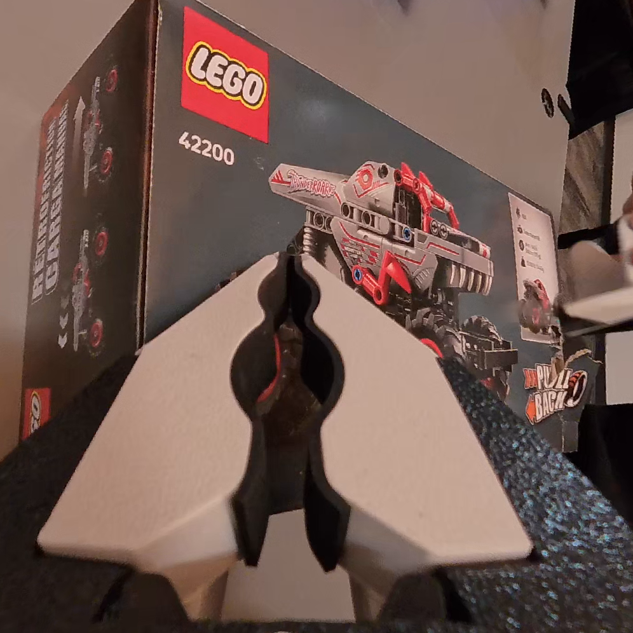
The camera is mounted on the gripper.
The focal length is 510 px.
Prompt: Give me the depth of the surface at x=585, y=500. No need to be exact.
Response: Seen from the camera, the surface at x=585, y=500 lies at a depth of 7cm.

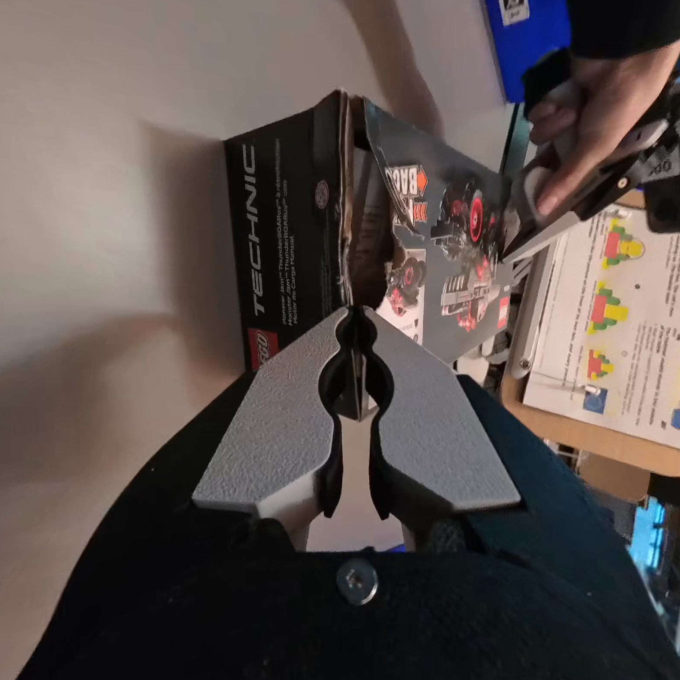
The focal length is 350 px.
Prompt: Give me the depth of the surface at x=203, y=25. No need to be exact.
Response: Seen from the camera, the surface at x=203, y=25 lies at a depth of 17cm.

